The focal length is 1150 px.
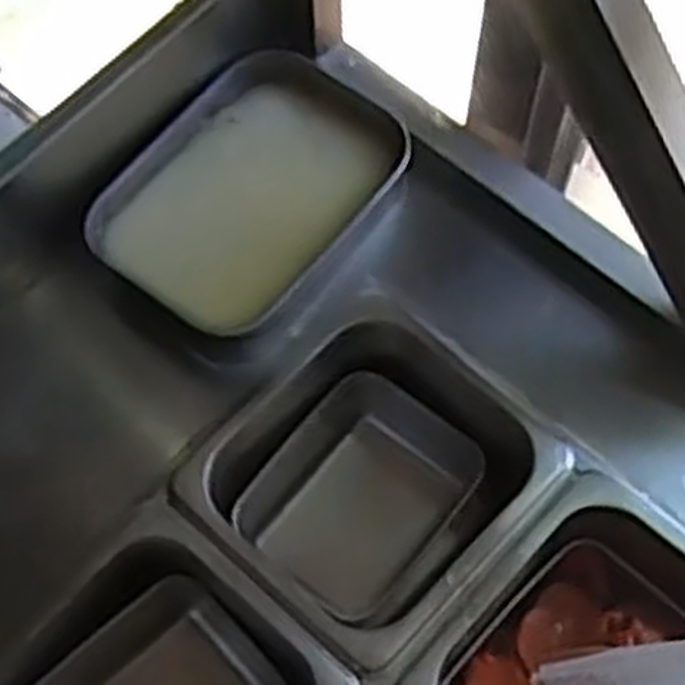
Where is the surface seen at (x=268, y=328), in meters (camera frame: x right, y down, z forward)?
(-0.042, -0.008, 0.658)

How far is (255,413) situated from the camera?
650 millimetres

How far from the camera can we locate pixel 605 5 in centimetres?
52.0

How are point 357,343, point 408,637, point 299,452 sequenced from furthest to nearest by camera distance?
point 299,452
point 357,343
point 408,637

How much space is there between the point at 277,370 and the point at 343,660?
0.169 meters

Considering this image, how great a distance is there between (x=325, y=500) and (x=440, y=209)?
0.195 metres

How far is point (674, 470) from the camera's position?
668 mm

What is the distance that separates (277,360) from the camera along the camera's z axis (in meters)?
0.657

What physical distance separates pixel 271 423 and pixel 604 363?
0.642 ft

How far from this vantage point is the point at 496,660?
0.632 metres

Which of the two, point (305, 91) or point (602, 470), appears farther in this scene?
point (305, 91)

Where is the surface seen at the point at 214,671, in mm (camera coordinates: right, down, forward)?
(-78, 201, 691)

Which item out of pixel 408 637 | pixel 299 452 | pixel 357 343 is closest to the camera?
pixel 408 637

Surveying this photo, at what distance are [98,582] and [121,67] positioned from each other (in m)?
0.285

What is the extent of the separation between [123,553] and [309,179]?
244 mm

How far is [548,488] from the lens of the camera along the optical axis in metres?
0.630

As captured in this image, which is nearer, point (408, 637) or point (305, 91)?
point (408, 637)

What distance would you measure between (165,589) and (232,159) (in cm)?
25.6

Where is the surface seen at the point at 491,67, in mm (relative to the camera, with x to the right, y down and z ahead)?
(89, -164, 710)

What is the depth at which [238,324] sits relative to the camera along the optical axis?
651mm

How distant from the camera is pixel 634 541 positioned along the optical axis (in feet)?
2.064

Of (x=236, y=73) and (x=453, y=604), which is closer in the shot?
(x=453, y=604)

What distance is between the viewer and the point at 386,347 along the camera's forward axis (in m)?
0.659
